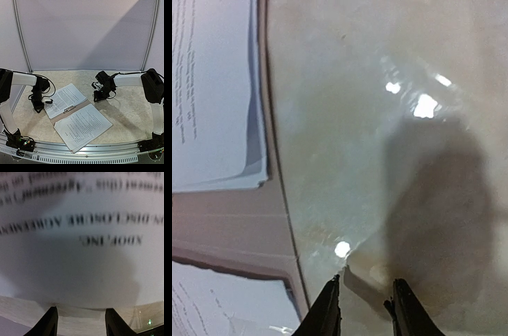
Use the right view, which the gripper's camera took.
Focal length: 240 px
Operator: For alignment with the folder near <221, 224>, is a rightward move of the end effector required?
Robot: no
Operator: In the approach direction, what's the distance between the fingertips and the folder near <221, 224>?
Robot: approximately 3.1 centimetres
